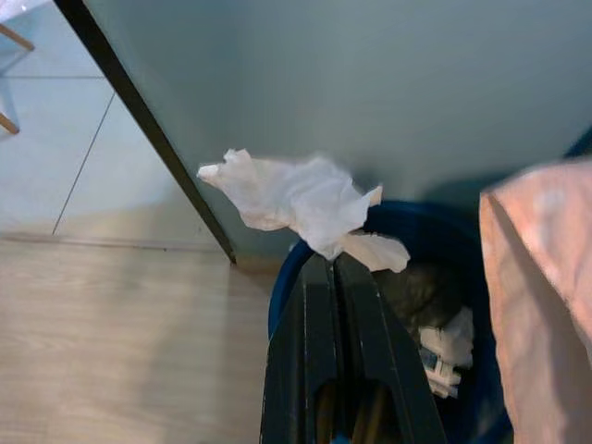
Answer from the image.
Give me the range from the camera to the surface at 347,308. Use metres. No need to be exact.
0.08 metres.
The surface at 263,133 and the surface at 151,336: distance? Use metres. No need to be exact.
0.52 metres.
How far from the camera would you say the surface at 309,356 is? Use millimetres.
69 millimetres.
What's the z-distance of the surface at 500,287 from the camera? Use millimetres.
239 millimetres.
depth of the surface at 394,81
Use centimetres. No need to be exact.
33 centimetres.
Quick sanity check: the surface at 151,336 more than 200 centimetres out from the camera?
Nope.
